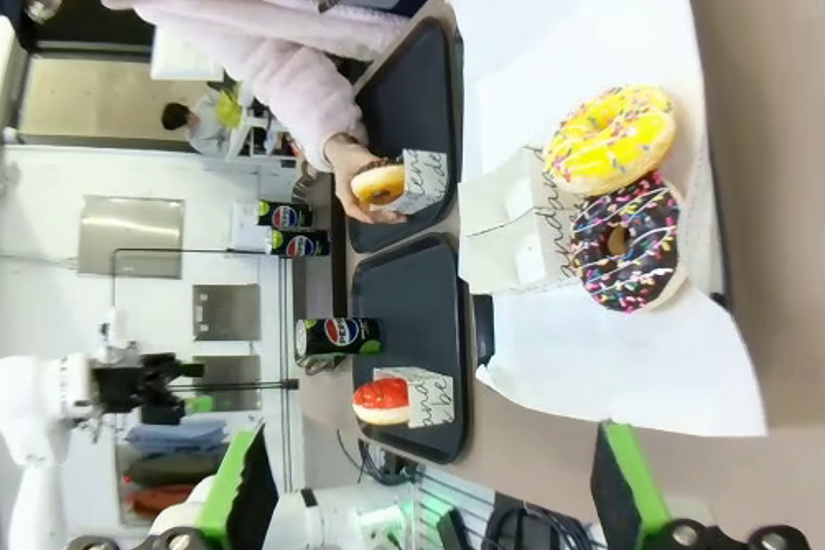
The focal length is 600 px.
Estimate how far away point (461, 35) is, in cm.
61.9
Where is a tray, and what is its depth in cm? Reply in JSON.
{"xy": [407, 287], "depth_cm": 70.2}
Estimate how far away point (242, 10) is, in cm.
74.8
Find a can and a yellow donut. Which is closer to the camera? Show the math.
Can: pixel (331, 336), depth ≈ 73.0 cm
Yellow donut: pixel (616, 137), depth ≈ 33.2 cm
Depths: 33.2 < 73.0
Closer to the camera: yellow donut
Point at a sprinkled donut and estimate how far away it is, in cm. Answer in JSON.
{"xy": [623, 236], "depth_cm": 34.9}
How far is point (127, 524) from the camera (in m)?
3.175
